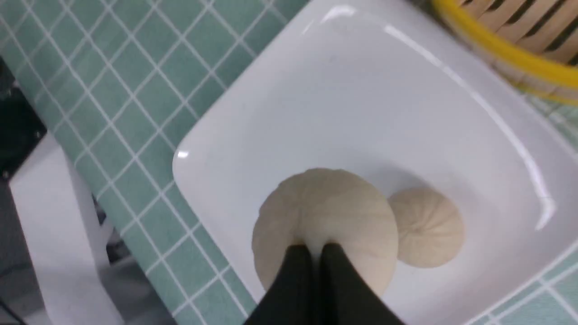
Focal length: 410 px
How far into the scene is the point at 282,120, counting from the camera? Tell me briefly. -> Looking through the camera, the point at 282,120 is about 13.3 inches away.
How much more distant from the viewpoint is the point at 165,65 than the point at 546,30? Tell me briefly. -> The point at 165,65 sits deeper in the scene than the point at 546,30, by 5.8 inches.
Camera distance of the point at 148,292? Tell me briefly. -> Measured from the camera, the point at 148,292 is 15.5 inches away.
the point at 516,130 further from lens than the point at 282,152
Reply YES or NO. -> NO.
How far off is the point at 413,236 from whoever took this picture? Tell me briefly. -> The distance from the camera to the point at 413,236 is 9.8 inches.
